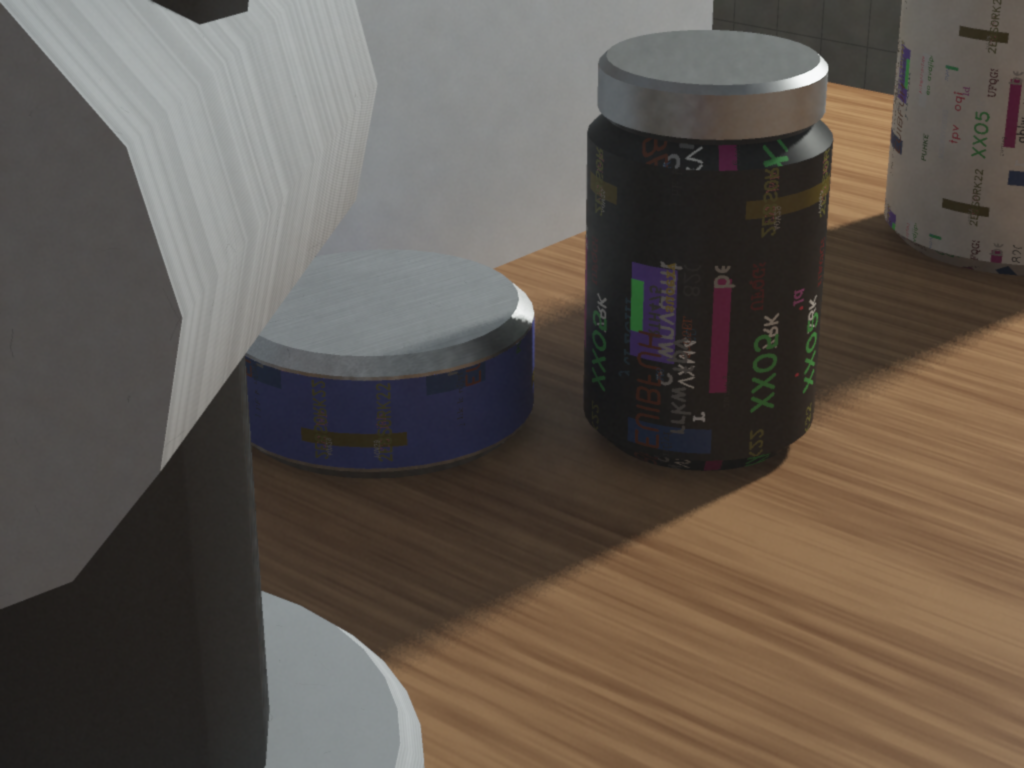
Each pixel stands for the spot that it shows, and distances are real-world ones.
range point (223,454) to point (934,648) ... 0.193m
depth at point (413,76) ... 0.568m
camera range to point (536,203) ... 0.631m
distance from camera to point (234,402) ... 0.285m
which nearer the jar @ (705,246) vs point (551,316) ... The jar @ (705,246)
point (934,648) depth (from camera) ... 0.411m
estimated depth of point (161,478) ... 0.271m
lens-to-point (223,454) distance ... 0.284m
